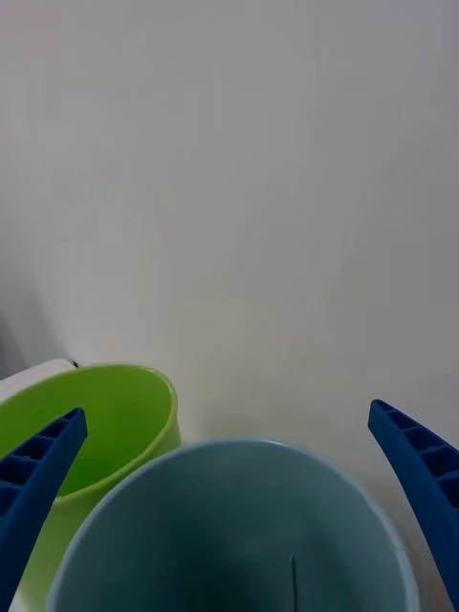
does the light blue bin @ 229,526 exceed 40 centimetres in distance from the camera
no
